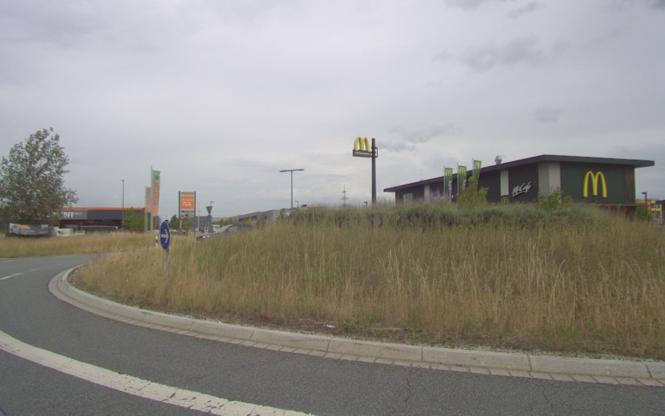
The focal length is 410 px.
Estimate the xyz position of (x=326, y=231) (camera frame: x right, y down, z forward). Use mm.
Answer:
(-177, 675, 12120)

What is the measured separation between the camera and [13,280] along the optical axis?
10.4 m

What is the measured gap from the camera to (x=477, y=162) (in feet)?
175

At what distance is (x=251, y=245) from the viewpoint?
10879 mm

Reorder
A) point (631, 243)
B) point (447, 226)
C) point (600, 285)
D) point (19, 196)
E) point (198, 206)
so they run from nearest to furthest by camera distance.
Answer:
point (600, 285) → point (631, 243) → point (447, 226) → point (19, 196) → point (198, 206)

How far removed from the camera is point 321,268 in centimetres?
845

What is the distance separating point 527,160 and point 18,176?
5295 centimetres

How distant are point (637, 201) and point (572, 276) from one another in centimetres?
5490

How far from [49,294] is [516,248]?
9670mm

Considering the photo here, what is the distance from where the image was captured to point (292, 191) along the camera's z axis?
3907 cm

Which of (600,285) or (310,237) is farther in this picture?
(310,237)

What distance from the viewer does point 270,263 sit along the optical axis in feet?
30.7

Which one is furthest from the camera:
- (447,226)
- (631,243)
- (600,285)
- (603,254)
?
(447,226)

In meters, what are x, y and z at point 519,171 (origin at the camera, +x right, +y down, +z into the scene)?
(23.20, -4.38, 51.66)

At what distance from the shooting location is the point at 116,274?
900cm

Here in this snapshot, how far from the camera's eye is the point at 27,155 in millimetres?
37227

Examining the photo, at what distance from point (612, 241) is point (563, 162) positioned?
4213 cm

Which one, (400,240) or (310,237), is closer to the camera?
(400,240)

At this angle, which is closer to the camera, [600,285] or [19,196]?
[600,285]

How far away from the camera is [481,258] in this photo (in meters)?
8.20

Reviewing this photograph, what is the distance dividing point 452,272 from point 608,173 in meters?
52.7

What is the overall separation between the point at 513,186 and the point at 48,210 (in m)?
51.5

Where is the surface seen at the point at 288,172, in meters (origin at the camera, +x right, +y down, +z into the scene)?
(-4.32, -3.30, 39.20)
